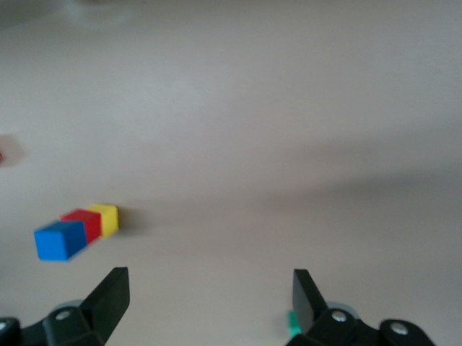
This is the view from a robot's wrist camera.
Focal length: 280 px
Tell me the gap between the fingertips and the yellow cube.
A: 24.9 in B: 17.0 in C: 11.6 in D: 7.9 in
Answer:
B: 17.0 in
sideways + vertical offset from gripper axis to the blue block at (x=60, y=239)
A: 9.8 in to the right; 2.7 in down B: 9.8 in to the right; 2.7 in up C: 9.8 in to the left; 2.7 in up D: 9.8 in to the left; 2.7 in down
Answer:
D: 9.8 in to the left; 2.7 in down
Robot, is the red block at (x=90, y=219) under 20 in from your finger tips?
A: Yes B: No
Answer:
A: Yes
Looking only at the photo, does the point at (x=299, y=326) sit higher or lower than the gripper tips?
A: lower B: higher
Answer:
A: lower
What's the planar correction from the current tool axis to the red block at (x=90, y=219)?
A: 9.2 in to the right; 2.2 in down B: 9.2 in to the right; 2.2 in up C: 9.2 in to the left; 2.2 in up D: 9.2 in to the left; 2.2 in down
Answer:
D: 9.2 in to the left; 2.2 in down
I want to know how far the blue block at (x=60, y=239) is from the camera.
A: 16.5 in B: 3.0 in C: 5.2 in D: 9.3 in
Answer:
A: 16.5 in
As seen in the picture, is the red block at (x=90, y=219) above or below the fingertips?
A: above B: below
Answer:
A: above
